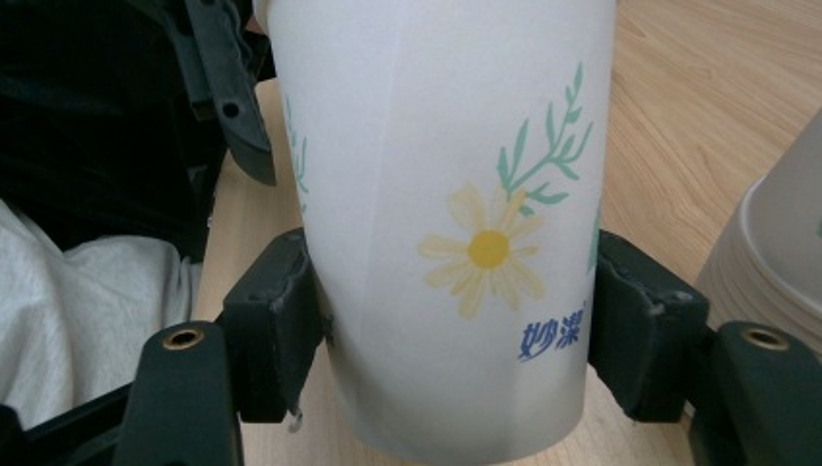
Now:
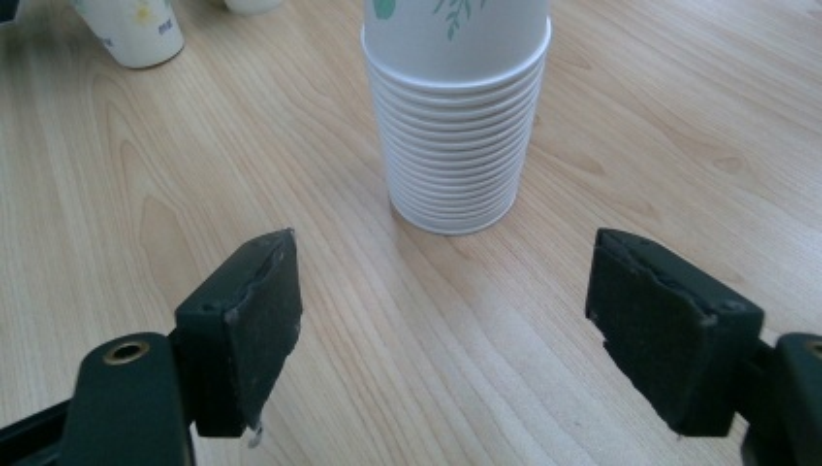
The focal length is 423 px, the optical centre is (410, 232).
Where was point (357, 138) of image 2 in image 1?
hidden
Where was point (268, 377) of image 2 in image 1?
on the gripper
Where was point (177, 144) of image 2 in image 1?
hidden
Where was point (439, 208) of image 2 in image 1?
hidden
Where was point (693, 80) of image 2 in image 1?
out of view
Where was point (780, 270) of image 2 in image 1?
out of view
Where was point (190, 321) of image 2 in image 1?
on the gripper
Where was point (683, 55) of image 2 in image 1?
out of view
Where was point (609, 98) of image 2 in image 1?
out of view
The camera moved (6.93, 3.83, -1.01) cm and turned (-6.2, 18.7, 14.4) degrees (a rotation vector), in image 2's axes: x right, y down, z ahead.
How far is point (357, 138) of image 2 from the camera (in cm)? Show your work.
In image 1: hidden, so can't triangulate
Estimated depth ≈ 26.5 cm
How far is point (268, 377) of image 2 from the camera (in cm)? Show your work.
In image 1: it moves with the camera, so can't triangulate
Estimated depth ≈ 7.9 cm
